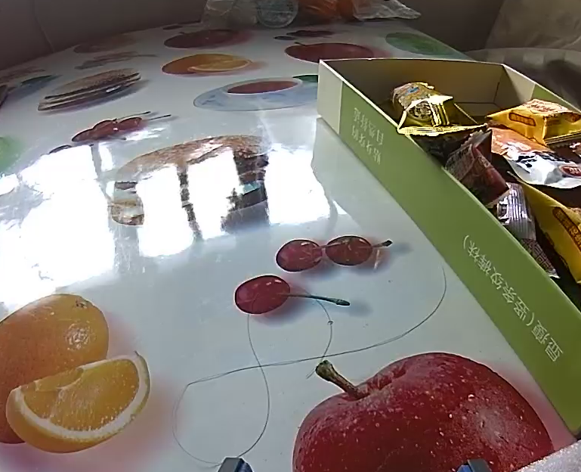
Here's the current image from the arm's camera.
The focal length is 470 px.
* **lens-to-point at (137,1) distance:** 22.3 inches
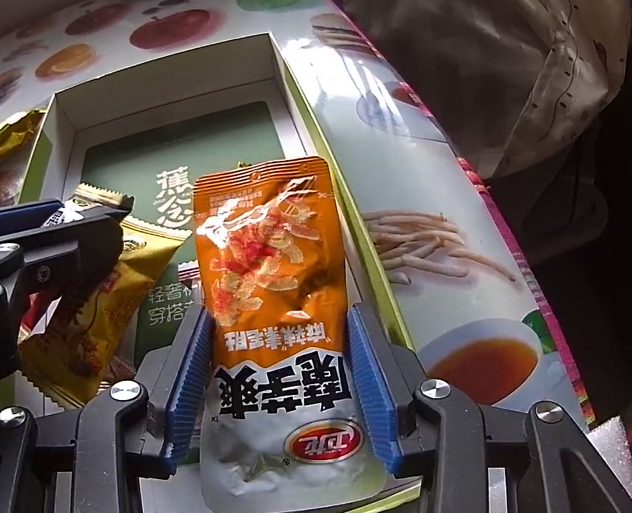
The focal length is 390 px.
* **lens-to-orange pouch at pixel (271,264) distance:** 5.0 inches
